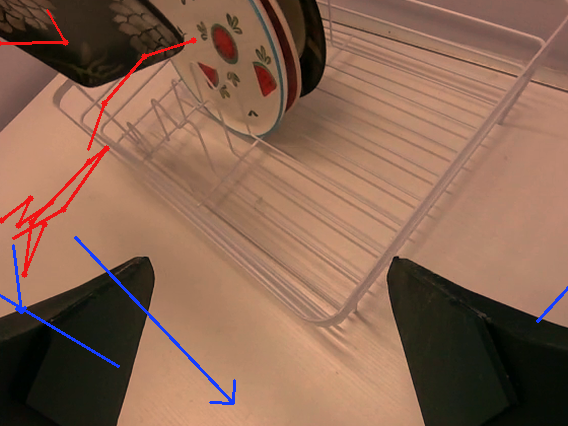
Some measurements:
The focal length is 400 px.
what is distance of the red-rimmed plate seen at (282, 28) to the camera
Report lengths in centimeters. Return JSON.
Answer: {"result_cm": 32.0}
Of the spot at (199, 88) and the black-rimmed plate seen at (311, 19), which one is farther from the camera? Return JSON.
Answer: {"result": "spot at (199, 88)"}
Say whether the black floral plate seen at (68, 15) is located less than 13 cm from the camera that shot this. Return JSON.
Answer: {"result": false}
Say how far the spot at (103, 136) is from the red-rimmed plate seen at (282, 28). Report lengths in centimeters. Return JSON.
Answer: {"result_cm": 33.6}
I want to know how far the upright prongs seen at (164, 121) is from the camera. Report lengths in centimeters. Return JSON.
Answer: {"result_cm": 52.5}
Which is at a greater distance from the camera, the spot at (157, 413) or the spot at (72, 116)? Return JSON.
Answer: {"result": "spot at (72, 116)"}
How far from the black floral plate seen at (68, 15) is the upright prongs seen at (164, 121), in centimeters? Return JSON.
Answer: {"result_cm": 22.7}
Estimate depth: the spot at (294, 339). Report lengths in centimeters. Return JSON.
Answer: {"result_cm": 35.6}
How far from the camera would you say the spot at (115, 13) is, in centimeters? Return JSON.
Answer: {"result_cm": 29.5}
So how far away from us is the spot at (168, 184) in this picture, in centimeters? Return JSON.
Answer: {"result_cm": 47.5}
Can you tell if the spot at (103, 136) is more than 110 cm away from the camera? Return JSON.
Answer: {"result": false}
